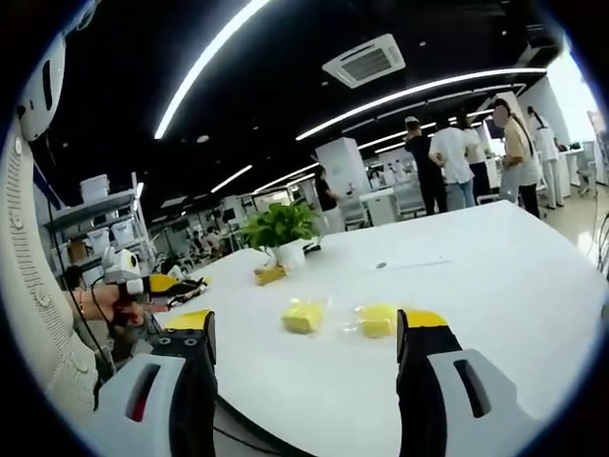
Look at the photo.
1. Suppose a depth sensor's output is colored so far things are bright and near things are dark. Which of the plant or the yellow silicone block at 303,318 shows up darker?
The yellow silicone block
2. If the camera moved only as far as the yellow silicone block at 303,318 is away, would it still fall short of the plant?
Yes
